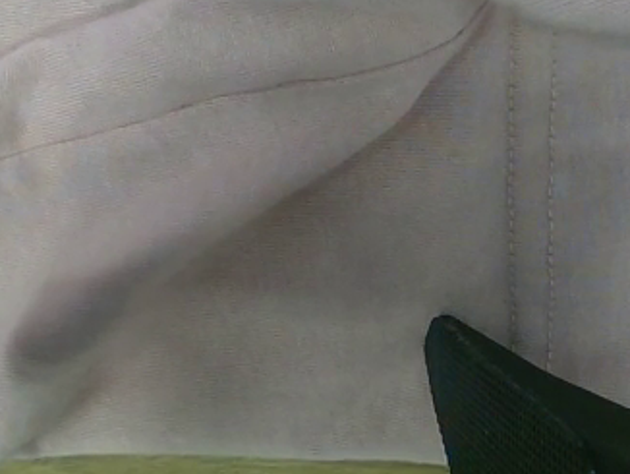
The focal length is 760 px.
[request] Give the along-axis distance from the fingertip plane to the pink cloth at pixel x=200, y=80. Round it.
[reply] 3 cm
